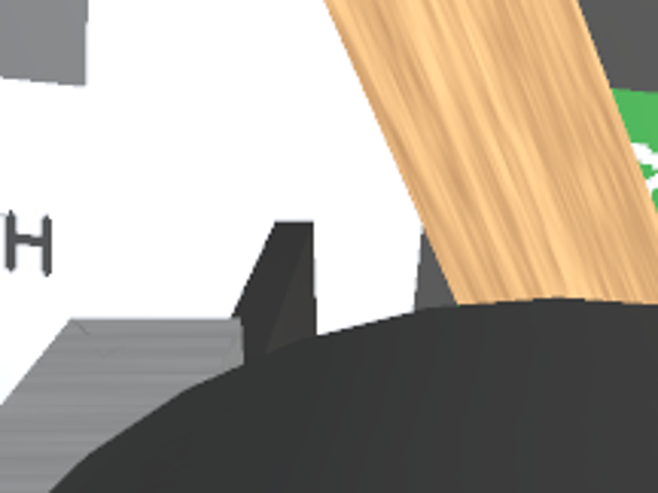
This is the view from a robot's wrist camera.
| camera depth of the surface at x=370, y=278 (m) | 0.18 |
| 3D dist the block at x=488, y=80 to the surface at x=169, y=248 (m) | 0.07 |
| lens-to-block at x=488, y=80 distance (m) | 0.14 |
